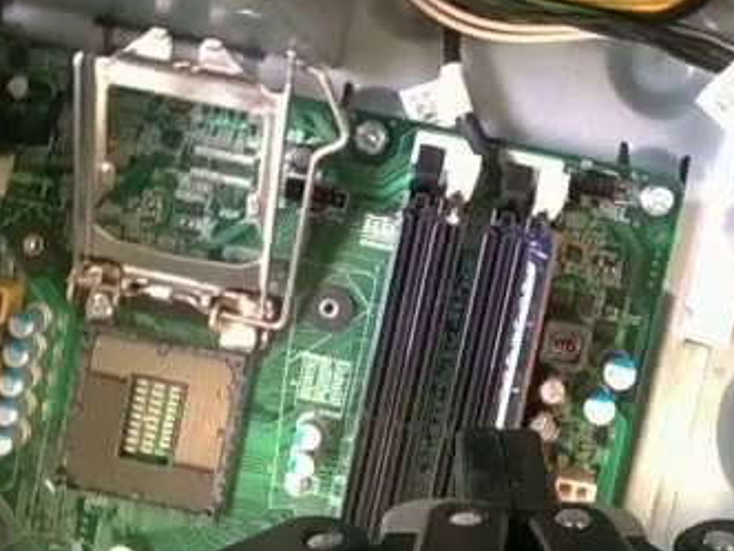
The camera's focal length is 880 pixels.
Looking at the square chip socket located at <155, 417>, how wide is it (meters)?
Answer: 0.040
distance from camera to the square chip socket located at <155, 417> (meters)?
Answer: 0.218
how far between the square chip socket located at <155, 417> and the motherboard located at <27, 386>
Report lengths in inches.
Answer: 1.3
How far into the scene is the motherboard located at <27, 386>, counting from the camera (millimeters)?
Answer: 215
